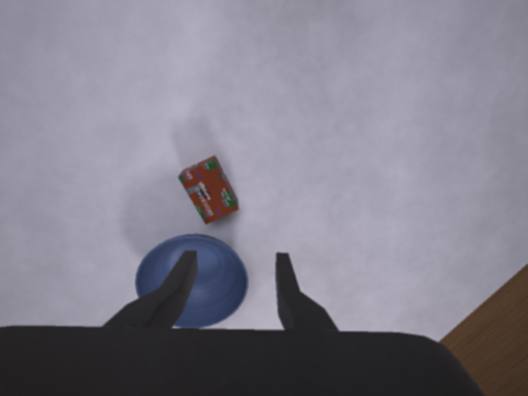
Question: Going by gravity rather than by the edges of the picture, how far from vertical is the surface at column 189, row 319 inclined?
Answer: 20°

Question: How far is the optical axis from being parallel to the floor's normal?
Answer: 21°

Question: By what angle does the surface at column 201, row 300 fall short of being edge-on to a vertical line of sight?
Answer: 40°

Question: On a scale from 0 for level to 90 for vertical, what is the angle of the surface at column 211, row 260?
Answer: 1°

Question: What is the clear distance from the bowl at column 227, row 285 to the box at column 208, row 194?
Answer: 1.6cm

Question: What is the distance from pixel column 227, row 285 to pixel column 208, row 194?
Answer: 17.9cm

